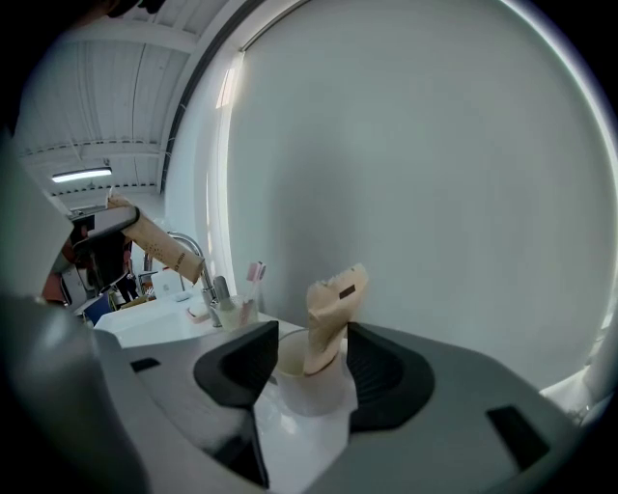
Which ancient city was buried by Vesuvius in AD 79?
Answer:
Pompeii
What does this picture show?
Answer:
A wide-angle view from a gripper shows its dark-padded jaws around a white cup with a brown paper packet in it, on a white surface near a faucet.
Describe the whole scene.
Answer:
Two black-padded gripper jaws are on either side of a white cup holding a brown paper packet, with a large plain pale panel behind. To the left are a metal faucet, a container with a pink-topped item near it, and another brown paper piece by a dark gripper-like device. A white ceiling with a lit tube light is visible in the upper left.
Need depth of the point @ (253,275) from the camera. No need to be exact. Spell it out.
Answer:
twenty-four centimetres
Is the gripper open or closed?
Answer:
The gripper is open, with a gap between its jaws.
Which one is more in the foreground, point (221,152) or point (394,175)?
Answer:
point (394,175)
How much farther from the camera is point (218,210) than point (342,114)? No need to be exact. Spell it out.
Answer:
twenty-nine centimetres
